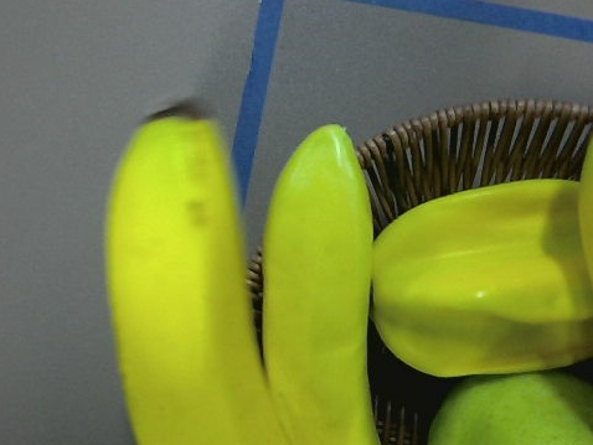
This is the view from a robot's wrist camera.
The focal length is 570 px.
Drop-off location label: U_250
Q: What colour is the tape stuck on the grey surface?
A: Blue
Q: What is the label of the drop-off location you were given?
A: The drop-off location label is U_250.
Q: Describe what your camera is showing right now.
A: Two bananas, a star fruit and a rounded green fruit are seen close up with a brown wicker basket, over a grey surface marked with blue tape.
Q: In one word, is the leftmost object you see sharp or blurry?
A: Blurry
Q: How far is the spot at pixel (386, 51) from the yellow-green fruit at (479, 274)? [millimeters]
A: around 122 mm
